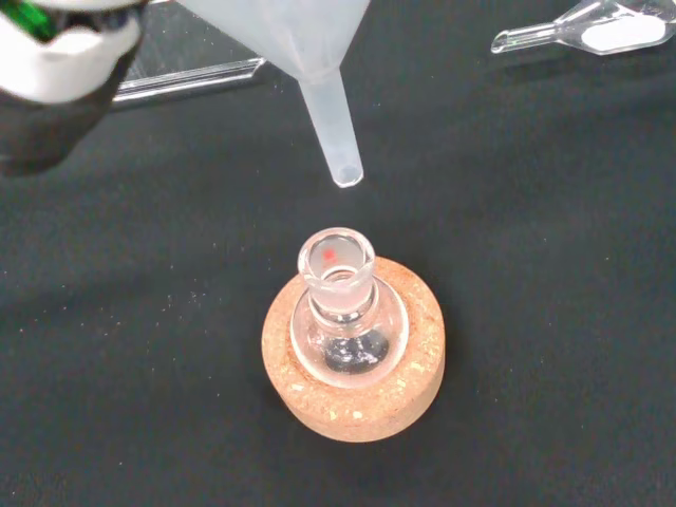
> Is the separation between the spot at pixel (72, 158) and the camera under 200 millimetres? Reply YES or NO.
NO
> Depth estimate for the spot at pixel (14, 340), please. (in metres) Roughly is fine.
0.33 metres
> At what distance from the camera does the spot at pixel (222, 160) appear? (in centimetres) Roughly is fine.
38 centimetres
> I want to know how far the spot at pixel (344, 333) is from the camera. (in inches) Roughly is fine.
10 inches
